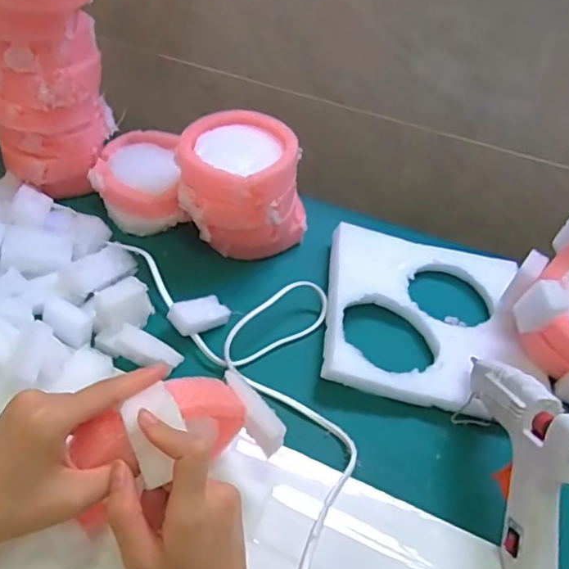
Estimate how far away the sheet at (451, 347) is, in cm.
50.0
